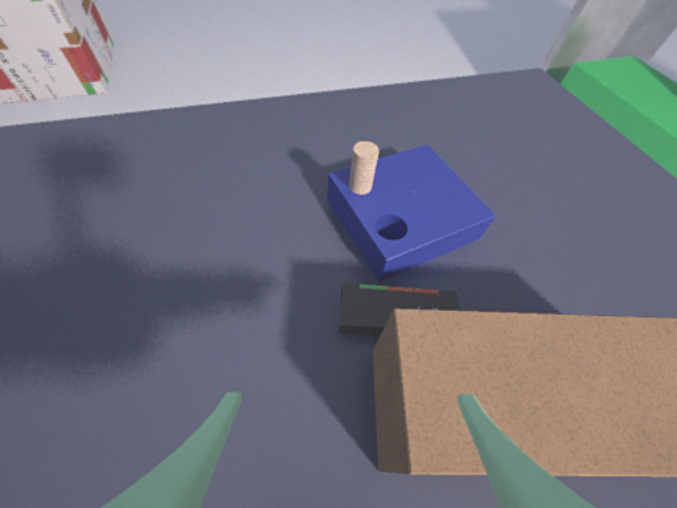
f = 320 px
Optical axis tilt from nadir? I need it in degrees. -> 34 degrees
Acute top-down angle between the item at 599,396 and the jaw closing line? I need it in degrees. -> 0 degrees
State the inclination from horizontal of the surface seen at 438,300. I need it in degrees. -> 0 degrees
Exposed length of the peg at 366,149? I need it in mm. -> 42 millimeters
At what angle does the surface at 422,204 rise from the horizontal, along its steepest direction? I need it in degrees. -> 0 degrees
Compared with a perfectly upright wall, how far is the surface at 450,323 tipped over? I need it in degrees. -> 90 degrees
